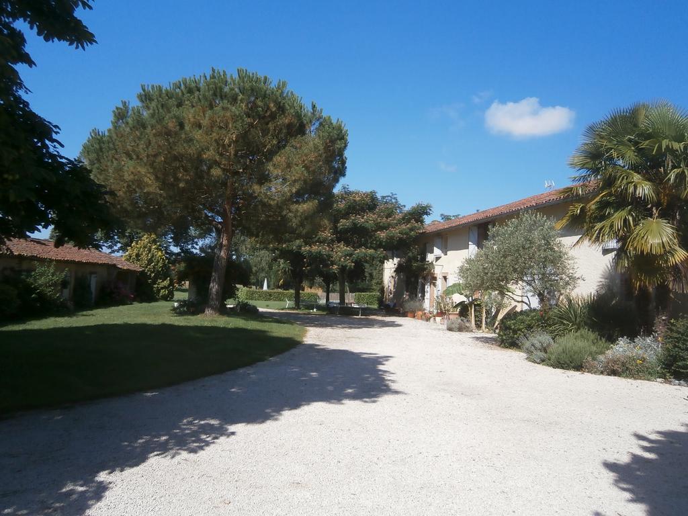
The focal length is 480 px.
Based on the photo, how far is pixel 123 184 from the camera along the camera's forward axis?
16.9m

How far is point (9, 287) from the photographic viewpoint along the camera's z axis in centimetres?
1639

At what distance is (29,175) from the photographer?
15.4 ft

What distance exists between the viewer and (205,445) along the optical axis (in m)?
5.19

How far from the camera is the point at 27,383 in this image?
7.12 meters

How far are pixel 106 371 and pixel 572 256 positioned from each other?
492 inches

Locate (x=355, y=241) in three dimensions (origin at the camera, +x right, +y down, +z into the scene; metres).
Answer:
(0.65, -0.96, 28.02)

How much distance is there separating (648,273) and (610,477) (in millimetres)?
7112

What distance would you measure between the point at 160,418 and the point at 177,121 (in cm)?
1266

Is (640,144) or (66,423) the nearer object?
(66,423)

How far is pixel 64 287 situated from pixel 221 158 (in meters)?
10.8

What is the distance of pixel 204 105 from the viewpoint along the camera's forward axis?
16.4 metres

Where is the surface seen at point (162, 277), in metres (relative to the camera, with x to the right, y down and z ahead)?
(-13.09, 1.43, 34.56)

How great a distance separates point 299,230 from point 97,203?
467 inches

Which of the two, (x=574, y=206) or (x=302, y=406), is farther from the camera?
(x=574, y=206)

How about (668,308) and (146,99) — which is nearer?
(668,308)

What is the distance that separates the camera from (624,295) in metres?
13.9

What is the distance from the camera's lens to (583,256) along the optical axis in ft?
52.2

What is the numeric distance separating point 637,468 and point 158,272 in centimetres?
3361

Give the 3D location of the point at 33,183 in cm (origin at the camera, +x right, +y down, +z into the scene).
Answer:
(-310, -75, 479)

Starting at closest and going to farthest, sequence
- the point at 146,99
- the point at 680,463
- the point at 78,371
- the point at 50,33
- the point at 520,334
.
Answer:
1. the point at 680,463
2. the point at 50,33
3. the point at 78,371
4. the point at 520,334
5. the point at 146,99

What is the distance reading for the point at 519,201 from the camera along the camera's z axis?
828 inches

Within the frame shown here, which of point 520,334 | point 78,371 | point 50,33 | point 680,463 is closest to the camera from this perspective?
point 680,463
